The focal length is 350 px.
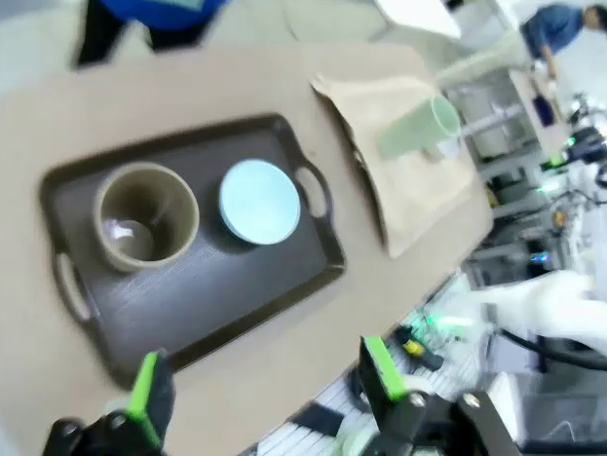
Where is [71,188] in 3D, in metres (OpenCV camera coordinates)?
(-0.286, -0.050, 0.371)

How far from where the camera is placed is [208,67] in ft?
1.716

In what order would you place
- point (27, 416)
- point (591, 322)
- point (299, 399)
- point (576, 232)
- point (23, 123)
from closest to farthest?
point (27, 416)
point (23, 123)
point (299, 399)
point (591, 322)
point (576, 232)

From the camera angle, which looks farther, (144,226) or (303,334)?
(303,334)

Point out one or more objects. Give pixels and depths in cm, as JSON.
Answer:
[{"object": "brown cup", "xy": [144, 215], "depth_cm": 39.6}, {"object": "bare tray", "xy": [218, 286], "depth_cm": 46.0}]

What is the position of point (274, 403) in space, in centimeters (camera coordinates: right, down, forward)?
(-4.1, 25.6, 47.1)

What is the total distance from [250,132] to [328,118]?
181 mm

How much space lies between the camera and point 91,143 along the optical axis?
0.396 m

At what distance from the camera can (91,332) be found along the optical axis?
1.114 feet

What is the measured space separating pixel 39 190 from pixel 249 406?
15.52 inches

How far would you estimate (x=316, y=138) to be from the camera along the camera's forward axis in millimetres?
619

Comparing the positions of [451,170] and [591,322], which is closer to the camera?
[591,322]

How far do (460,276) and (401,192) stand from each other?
49.9 centimetres

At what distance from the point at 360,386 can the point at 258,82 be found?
0.651 meters

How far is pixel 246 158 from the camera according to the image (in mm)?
524

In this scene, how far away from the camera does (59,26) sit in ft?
3.475

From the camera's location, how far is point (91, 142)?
0.396 m

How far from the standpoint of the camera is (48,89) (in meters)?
0.368
